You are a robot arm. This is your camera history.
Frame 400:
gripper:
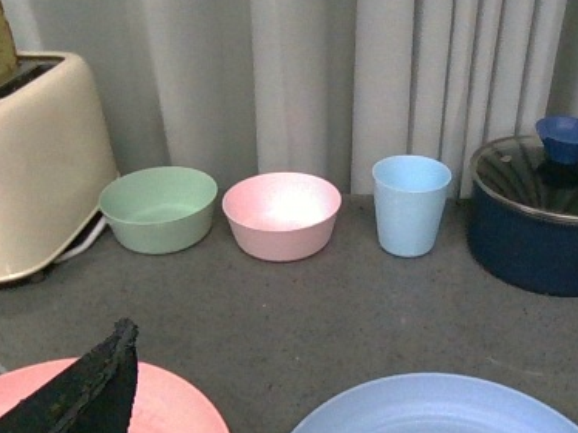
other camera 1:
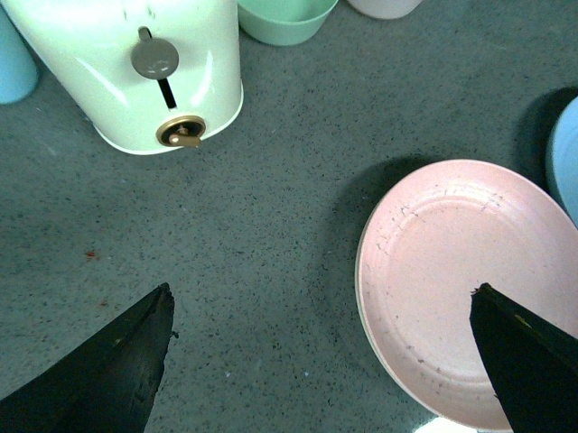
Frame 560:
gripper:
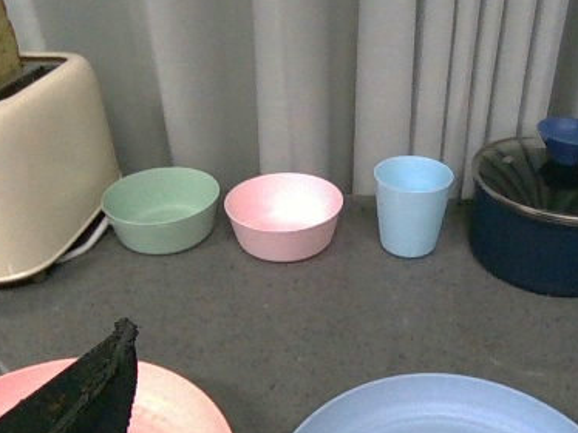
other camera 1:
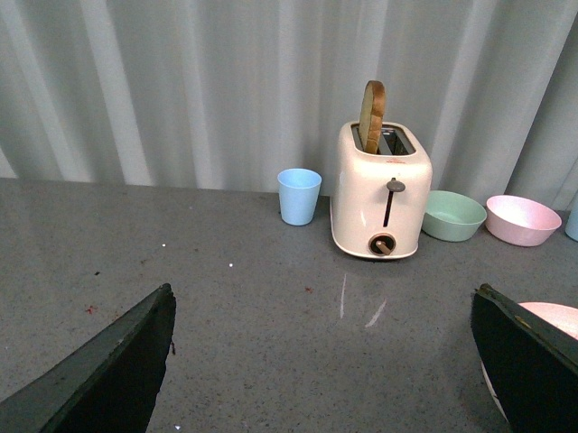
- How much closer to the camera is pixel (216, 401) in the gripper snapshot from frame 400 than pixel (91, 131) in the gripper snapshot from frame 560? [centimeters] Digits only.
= 19.9
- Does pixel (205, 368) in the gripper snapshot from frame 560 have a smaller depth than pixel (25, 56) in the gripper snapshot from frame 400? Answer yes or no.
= yes
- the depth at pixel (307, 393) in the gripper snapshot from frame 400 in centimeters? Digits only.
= 46.1
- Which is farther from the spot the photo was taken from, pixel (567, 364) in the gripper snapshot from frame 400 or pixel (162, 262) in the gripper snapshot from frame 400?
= pixel (162, 262) in the gripper snapshot from frame 400
